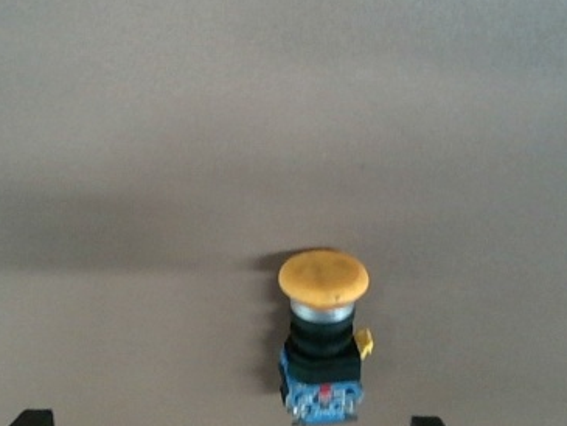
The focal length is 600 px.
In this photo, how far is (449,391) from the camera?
32.1cm

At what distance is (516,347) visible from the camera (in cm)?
31.4

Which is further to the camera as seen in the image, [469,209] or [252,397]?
[252,397]

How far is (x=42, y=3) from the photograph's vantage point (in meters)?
0.221

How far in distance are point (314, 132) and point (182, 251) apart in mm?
78

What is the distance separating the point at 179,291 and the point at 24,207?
3.02 inches

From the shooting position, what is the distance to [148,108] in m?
0.241

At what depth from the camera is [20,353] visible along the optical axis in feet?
0.911

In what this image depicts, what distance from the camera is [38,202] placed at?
250 mm

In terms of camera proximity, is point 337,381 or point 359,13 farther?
point 337,381

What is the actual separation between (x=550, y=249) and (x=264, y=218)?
14.0cm

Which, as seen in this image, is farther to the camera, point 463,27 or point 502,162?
point 502,162

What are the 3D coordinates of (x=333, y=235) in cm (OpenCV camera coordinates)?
(2.2, 1.0, 27.5)

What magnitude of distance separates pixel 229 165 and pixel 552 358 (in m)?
0.203

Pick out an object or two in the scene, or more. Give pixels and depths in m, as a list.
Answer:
- button (322, 338): 0.263 m

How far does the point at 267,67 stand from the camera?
0.241 meters

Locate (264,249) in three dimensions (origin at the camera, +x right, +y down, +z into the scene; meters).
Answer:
(-0.009, 0.017, 0.273)

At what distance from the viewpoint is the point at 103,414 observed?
0.298 m
